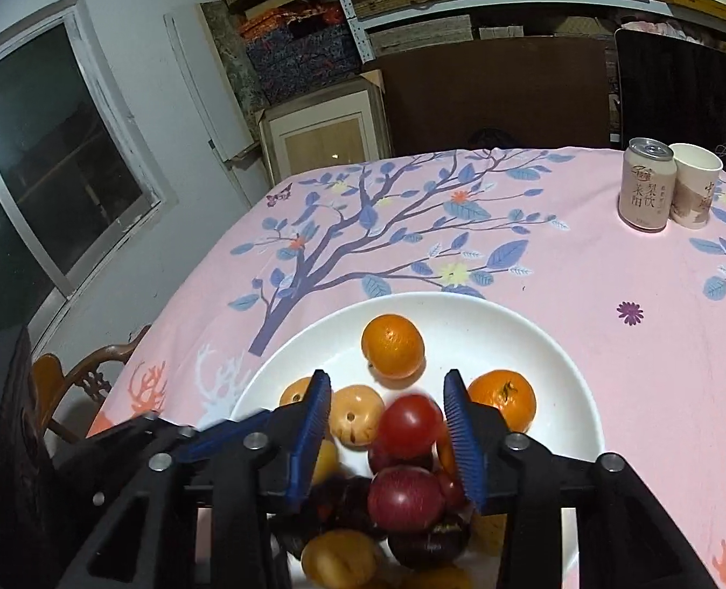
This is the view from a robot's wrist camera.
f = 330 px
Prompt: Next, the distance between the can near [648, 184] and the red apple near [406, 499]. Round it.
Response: Approximately 35 centimeters.

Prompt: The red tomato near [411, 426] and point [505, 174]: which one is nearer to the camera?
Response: The red tomato near [411, 426].

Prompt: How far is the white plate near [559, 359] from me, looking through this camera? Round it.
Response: Approximately 18 centimeters.

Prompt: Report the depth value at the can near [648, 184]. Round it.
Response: Approximately 23 centimeters.

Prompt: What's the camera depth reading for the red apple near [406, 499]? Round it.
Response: Approximately 13 centimeters.

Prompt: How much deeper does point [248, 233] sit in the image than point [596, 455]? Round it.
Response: Approximately 40 centimeters.

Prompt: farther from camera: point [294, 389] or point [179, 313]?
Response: Point [179, 313].

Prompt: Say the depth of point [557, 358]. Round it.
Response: Approximately 18 centimeters.

